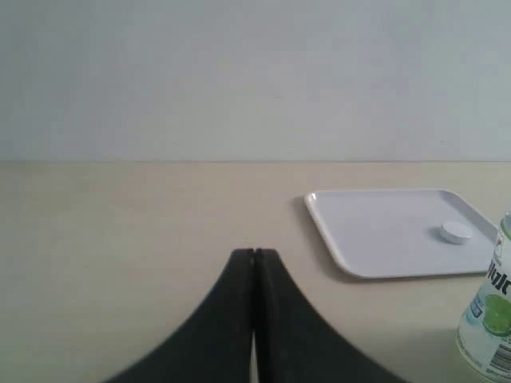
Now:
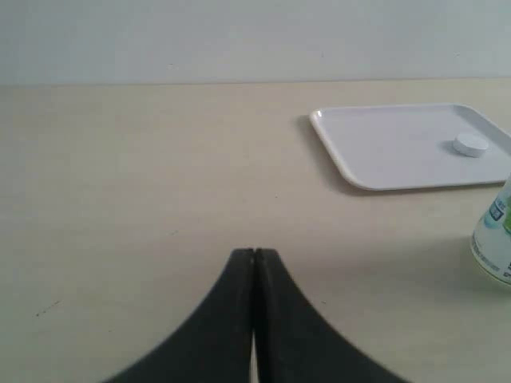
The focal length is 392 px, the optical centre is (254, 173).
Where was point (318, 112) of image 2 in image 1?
[312, 194]
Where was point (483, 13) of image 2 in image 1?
[464, 106]
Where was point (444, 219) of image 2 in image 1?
[431, 309]
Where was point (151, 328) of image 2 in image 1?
out of view
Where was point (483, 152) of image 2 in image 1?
[468, 240]
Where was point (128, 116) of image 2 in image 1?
[134, 195]
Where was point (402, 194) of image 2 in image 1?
[392, 282]
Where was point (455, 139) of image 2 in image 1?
[441, 226]
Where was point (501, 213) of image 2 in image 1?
[480, 311]
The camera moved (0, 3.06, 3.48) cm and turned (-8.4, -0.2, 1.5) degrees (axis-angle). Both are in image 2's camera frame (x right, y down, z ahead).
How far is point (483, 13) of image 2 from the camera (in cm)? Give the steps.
Same point in image 1: (464, 106)
Lens distortion: small
Corrected for the turn = (464, 106) rotated by (8.4, 0.2, -1.5) degrees = (471, 39)
Shift in y = 39 - 13 = 26 px
Pixels from centre = 39 - 173 = -134 px
Depth = (focal length × move down - pixels from centre × move ahead) / shift = (392 × 3.06 - (-134) × 3.48) / 26 = (1199.52 - (-466.32)) / 26 = 1665.84 / 26 = 64.1 cm
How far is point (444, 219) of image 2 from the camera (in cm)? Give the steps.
Same point in image 1: (431, 309)
Lens distortion: small
Corrected for the turn = (431, 309) rotated by (8.4, 0.2, -1.5) degrees = (429, 243)
Shift in y = 243 - 219 = 24 px
Pixels from centre = 243 - 173 = 70 px
Depth = (focal length × move down - pixels from centre × move ahead) / shift = (392 × 3.06 - 70 × 3.48) / 24 = (1199.52 - 243.6) / 24 = 955.92 / 24 = 39.8 cm
